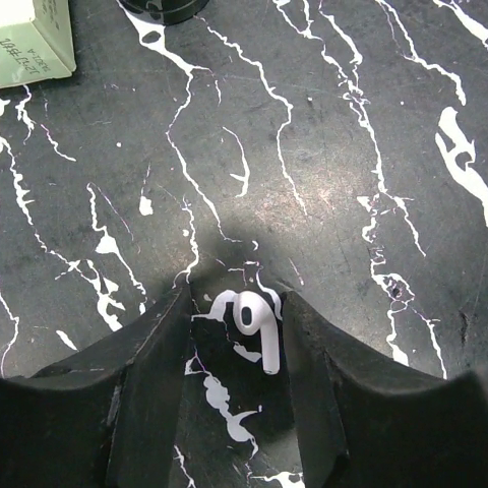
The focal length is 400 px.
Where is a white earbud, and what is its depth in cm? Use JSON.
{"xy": [252, 312], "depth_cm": 14.9}
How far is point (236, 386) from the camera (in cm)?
15.2
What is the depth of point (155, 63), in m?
0.153
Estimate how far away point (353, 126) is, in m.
0.153
